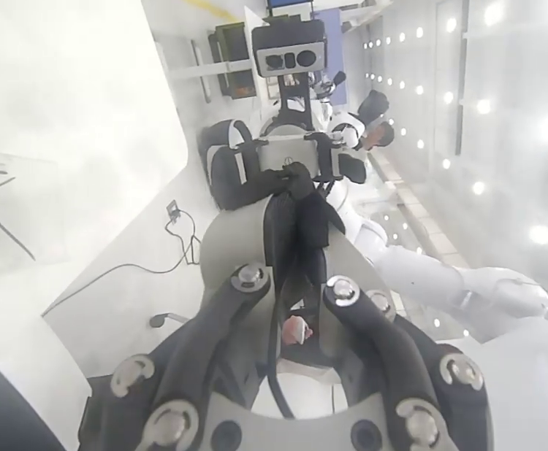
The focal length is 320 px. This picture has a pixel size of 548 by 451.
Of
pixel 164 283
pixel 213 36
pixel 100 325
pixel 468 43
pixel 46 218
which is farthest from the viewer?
pixel 468 43

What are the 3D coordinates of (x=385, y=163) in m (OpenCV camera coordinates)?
(2.464, -1.366, 6.785)

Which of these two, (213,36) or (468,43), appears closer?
(213,36)

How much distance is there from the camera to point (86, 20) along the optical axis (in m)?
0.43

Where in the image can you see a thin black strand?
(274,326)

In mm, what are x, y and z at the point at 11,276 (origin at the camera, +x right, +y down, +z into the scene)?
(-226, 42, 313)

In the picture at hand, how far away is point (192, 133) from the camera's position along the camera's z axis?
2.36 metres

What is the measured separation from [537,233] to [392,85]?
3.98 metres

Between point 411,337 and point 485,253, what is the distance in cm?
619.0

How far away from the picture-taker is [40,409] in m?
0.69

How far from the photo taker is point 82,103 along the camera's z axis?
0.42m

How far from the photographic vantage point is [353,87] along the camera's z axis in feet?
20.77

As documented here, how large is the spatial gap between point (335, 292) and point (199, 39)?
10.009ft

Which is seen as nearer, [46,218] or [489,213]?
[46,218]

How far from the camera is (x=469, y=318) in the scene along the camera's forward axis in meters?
0.55

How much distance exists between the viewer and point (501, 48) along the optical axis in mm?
4546

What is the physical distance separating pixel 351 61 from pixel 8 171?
708.2 centimetres

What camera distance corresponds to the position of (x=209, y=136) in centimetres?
246.4
